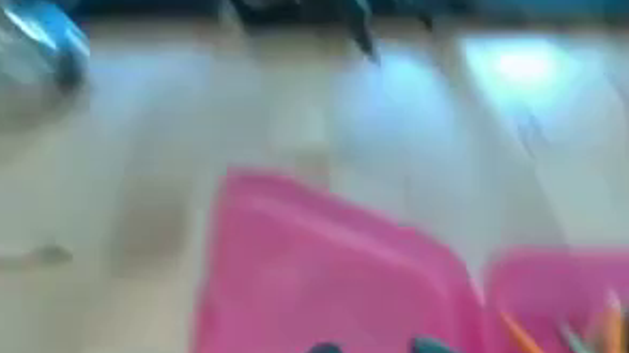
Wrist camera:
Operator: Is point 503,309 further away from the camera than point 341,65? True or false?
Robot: false
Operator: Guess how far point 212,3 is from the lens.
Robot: around 65.1cm
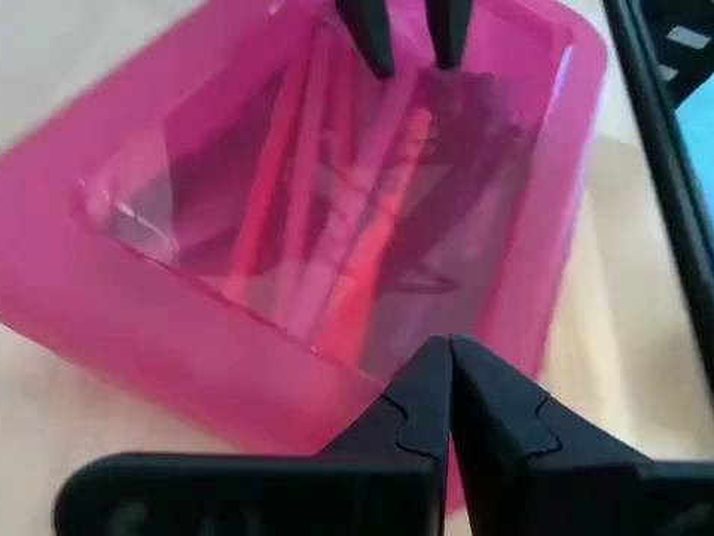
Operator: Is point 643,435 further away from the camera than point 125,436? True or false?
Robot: true
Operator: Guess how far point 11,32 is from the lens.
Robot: around 18.8cm
